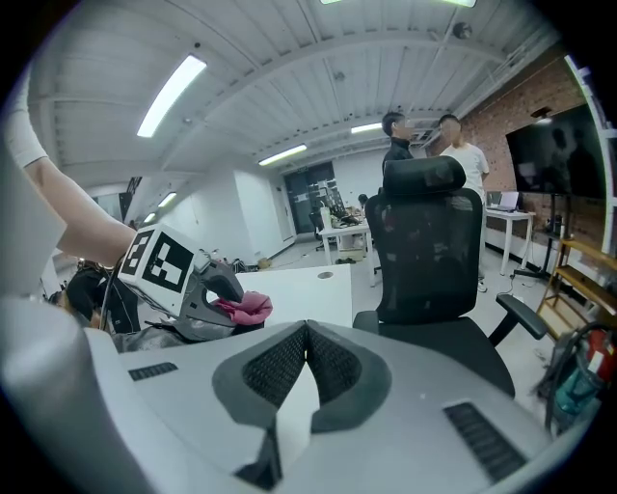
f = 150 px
1. Which one is closer up, point x=409, y=238 or point x=240, y=218?
point x=409, y=238
2. Tell me the distance from the viewpoint to point x=265, y=131. [meters] Just the number.
2.41
3. What is the Euclidean distance between point x=409, y=238 and point x=217, y=308 (meters)? Just the number.
0.63
4. How do point x=202, y=150 and point x=207, y=228 compare, which is closer to the camera?
point x=202, y=150
5. I need to know which is nearer the camera, point x=302, y=115 or point x=217, y=308.
point x=217, y=308
6. Straight-line distance, point x=265, y=131 to point x=202, y=150 (meters)? Just the number.
1.34
